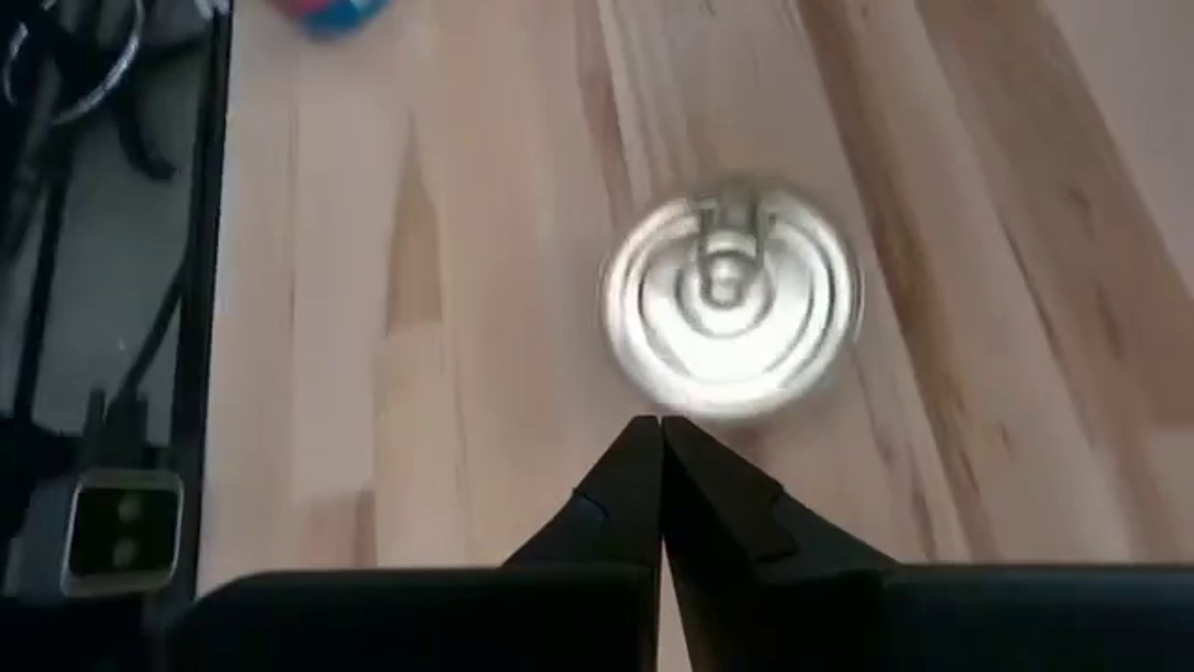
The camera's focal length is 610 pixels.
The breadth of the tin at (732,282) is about 0.099 metres.
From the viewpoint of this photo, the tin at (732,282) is 0.236 metres away.
